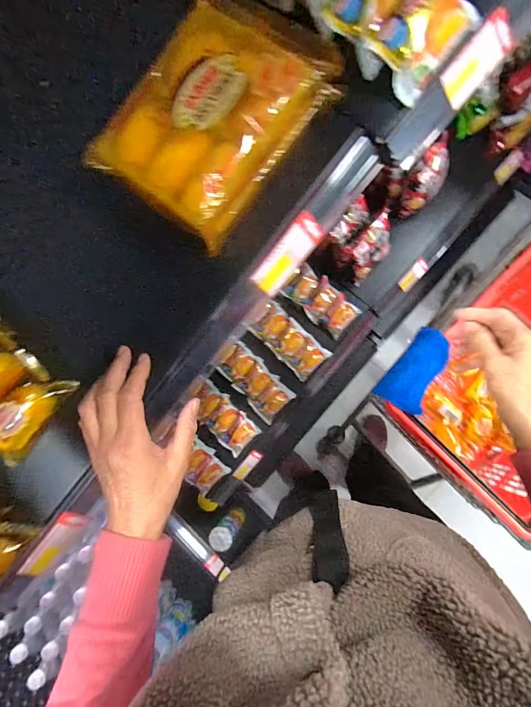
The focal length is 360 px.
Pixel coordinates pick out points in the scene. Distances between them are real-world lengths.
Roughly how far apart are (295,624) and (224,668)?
6.0 centimetres

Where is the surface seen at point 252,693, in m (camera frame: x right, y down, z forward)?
(-0.007, 0.201, 0.204)

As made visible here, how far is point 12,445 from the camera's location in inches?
15.32

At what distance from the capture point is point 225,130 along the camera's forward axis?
31.4 cm

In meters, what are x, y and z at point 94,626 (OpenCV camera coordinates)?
(-0.147, 0.236, 0.302)

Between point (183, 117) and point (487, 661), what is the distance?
430mm

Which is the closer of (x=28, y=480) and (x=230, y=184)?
(x=230, y=184)

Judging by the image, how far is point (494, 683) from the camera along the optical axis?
0.584ft

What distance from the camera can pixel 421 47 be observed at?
34.3 centimetres

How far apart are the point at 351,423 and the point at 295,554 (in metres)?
0.77

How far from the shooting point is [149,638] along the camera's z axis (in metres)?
0.32

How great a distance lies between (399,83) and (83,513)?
0.58m

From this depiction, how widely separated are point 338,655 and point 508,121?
1052 mm

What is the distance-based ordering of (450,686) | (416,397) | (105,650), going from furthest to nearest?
(416,397)
(105,650)
(450,686)

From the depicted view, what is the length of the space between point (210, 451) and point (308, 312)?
1.440ft

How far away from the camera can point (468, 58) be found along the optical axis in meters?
0.38

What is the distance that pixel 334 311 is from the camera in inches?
35.31

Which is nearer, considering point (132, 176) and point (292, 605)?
point (292, 605)

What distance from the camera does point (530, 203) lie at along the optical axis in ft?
3.81

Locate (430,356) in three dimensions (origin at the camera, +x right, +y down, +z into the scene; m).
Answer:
(0.286, 0.006, 0.608)

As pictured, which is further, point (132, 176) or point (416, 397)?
point (416, 397)

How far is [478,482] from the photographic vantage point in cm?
54.5

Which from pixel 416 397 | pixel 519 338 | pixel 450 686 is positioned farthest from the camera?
pixel 416 397
